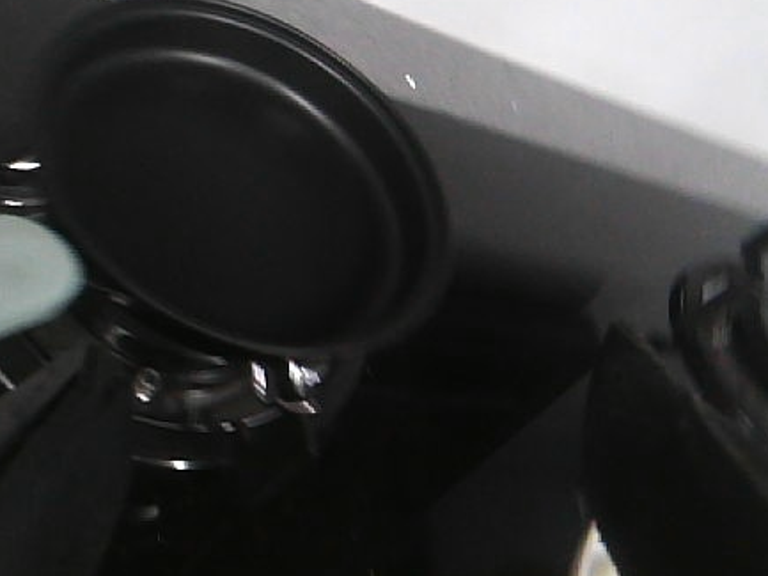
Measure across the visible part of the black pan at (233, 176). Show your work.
Real span: about 15.8 cm
Edge pixels: (40, 90), (445, 269)
Apparent span = sqrt((445 - 40)^2 + (269 - 90)^2) = 443 px
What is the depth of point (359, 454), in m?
0.368
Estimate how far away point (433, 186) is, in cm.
36.5
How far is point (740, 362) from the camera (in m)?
0.559
